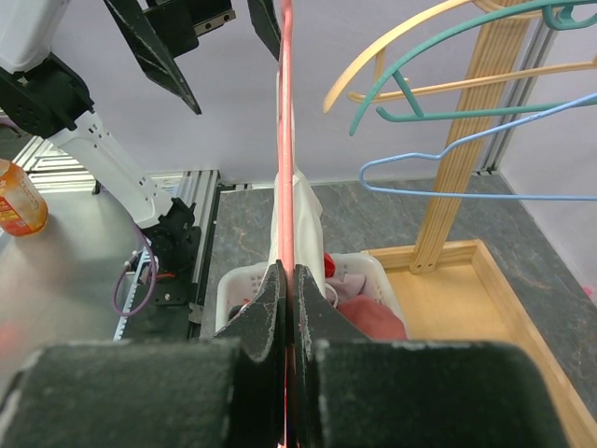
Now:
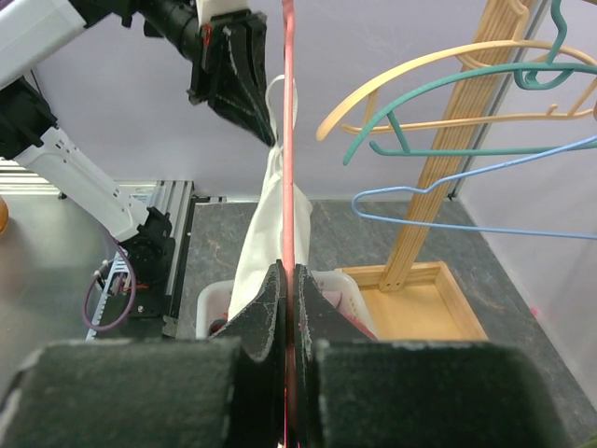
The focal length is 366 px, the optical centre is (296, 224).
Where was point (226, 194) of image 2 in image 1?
[251, 181]
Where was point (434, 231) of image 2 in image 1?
[470, 208]
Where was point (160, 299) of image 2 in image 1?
[187, 287]
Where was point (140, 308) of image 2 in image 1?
[167, 296]
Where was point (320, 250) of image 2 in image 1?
[347, 233]
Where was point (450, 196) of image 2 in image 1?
[489, 170]
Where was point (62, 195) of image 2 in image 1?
[96, 189]
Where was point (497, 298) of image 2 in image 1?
[544, 277]
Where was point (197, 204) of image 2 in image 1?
[222, 193]
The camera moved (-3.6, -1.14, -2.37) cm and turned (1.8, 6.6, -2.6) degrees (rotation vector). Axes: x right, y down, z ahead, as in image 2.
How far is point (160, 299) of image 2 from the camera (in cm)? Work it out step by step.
In image 1: (187, 287)
Lens distortion: small
With the camera's turn undone = (187, 287) rotated by (-1.8, -6.6, 2.6) degrees = (135, 296)
Parallax in x = 135 - 160 = -25 px
Pixels from centre = 135 - 296 = -161 px
Depth = (focal length * move right - pixels from centre * move ahead) / parallax = (366 * (-3.6) - (-161) * (-2.37)) / (-25) = (-1317.6 - 381.57) / (-25) = -1699.17 / (-25) = 68.0 cm
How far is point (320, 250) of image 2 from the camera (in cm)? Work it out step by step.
In image 1: (347, 233)
Lens distortion: small
With the camera's turn undone = (347, 233) rotated by (-1.8, -6.6, 2.6) degrees = (304, 246)
Parallax in x = 304 - 320 = -16 px
Pixels from centre = 304 - 296 = 8 px
Depth = (focal length * move right - pixels from centre * move ahead) / parallax = (366 * (-3.6) - 8 * (-2.37)) / (-16) = (-1317.6 - (-18.96)) / (-16) = -1298.64 / (-16) = 81.2 cm
